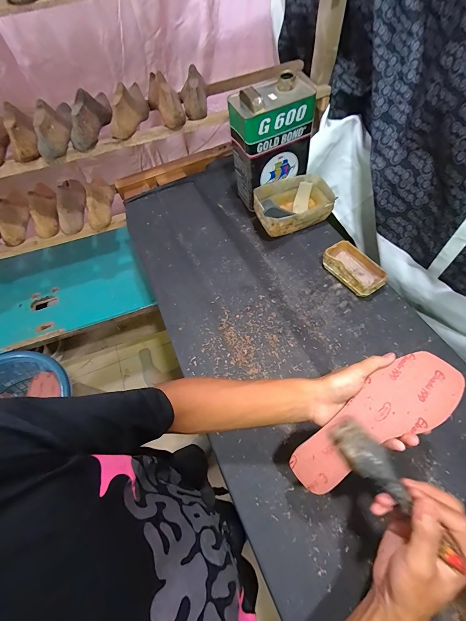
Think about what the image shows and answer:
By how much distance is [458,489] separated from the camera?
0.44 metres

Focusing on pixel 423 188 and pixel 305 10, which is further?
pixel 305 10

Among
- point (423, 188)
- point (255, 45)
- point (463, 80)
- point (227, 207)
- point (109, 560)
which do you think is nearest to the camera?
point (109, 560)

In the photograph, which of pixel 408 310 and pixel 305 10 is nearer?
pixel 408 310

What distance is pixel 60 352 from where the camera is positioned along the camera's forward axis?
4.317 feet

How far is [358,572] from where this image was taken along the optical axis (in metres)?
0.38

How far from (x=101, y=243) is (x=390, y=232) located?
1.00 m

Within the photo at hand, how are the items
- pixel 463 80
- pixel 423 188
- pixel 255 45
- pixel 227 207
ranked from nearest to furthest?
pixel 463 80 < pixel 423 188 < pixel 227 207 < pixel 255 45

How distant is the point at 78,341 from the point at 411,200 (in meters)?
1.41

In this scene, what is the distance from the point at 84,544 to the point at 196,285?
50.1cm

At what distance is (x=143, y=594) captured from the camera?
215 mm

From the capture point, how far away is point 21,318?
1.00 metres

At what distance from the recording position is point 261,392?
377 millimetres

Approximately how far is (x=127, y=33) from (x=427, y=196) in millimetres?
1060

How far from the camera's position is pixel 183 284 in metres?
0.66

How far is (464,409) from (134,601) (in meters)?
0.53

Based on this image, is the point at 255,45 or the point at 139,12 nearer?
the point at 139,12

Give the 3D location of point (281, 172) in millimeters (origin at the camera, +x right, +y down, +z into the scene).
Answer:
(120, -340, 701)

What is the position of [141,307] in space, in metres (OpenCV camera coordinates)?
(-0.311, -0.011, 0.973)

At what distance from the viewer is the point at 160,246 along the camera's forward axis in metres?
0.72

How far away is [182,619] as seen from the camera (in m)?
0.23

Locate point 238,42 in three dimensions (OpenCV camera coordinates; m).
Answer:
(0.021, -0.957, 1.017)

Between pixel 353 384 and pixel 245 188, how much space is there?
561mm
